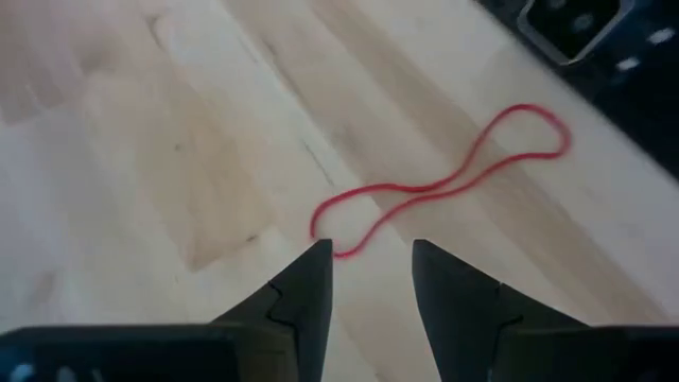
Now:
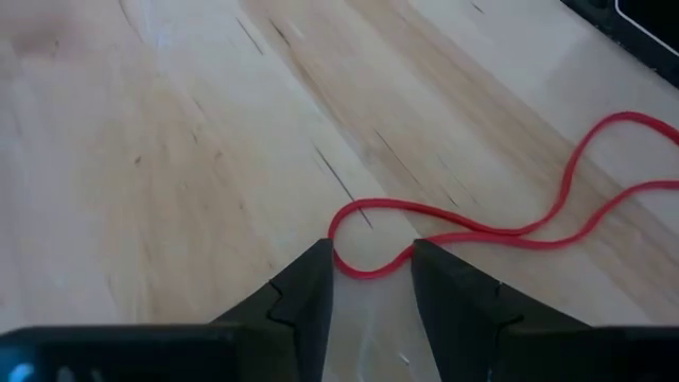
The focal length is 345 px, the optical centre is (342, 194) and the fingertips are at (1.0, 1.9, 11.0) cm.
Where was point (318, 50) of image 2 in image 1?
[299, 62]
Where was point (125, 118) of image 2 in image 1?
[165, 116]
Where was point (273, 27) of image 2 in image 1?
[263, 42]
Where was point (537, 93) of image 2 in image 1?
[463, 90]
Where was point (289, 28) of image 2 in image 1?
[276, 43]
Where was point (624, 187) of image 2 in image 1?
[510, 155]
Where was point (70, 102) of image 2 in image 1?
[126, 105]
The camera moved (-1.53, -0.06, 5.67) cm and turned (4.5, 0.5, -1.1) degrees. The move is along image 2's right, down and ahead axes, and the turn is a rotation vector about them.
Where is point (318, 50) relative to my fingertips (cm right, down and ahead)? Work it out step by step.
Match in image 1: (299, 62)
Lens distortion: small
Without the rotation = (299, 62) rotated by (-4.5, -0.5, 1.1) degrees = (299, 91)
Shift in y = 91 - 50 = 41 px
Pixels from centre = 91 - 194 = -103 px
Depth = (focal length * move down - pixels from centre * move ahead) / shift = (345 * (-0.06) - (-103) * 5.67) / 41 = (-20.7 - (-584.01)) / 41 = 563.31 / 41 = 13.7 cm
Right of the camera = (x - centre x) * depth / focal length = (318 - 342) * 13.7 / 345 = -1.0 cm
Down from the camera = (y - centre y) * depth / focal length = (50 - 194) * 13.7 / 345 = -5.7 cm
From the fingertips = (right, down, depth) - fingertips = (-1.0, -5.7, 13.7) - (1.0, 1.9, 11.0) = (-2.0, -7.6, 2.7) cm
Between the fingers? no
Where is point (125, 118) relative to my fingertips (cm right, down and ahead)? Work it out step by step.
Match in image 1: (165, 116)
Lens distortion: small
Without the rotation = (165, 116) rotated by (-4.5, -0.5, 1.1) degrees = (165, 140)
Shift in x = 165 - 125 = 40 px
Pixels from centre = 165 - 342 = -177 px
Depth = (focal length * move right - pixels from centre * move ahead) / shift = (345 * (-1.53) - (-177) * 5.67) / 40 = (-527.85 - (-1003.59)) / 40 = 475.74 / 40 = 11.9 cm
Right of the camera = (x - centre x) * depth / focal length = (125 - 342) * 11.9 / 345 = -7.5 cm
Down from the camera = (y - centre y) * depth / focal length = (118 - 194) * 11.9 / 345 = -2.6 cm
From the fingertips = (right, down, depth) - fingertips = (-7.5, -2.6, 11.9) - (1.0, 1.9, 11.0) = (-8.5, -4.5, 0.9) cm
Between the fingers? no
